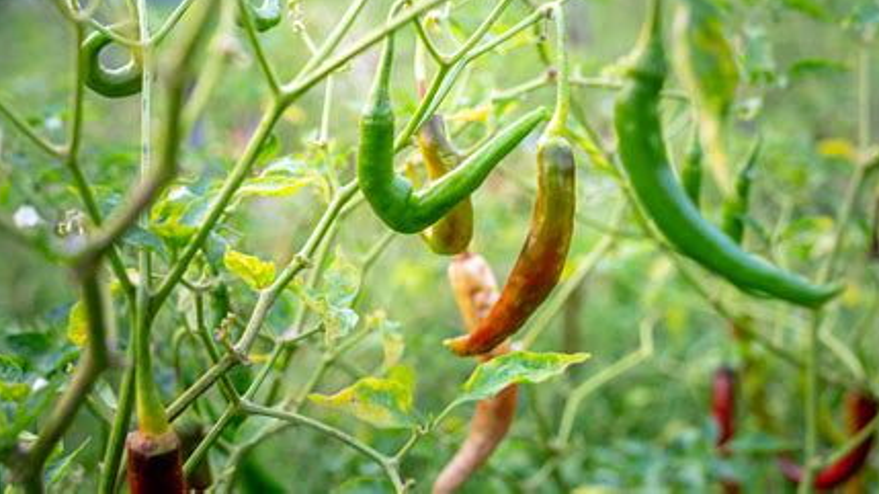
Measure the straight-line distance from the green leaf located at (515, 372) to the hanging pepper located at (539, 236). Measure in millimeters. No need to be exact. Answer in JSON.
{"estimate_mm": 45}
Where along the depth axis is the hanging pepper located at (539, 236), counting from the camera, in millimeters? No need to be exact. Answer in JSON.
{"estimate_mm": 510}
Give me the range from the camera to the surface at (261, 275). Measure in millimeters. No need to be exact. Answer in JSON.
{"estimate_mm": 508}
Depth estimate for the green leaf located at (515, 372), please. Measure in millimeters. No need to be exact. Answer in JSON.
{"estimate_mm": 514}
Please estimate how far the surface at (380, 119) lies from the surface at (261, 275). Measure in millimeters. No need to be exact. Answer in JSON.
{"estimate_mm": 71}
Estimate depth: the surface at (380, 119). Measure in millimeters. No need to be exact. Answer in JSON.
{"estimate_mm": 473}
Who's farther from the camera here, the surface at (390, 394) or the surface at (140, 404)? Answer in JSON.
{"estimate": "surface at (390, 394)"}
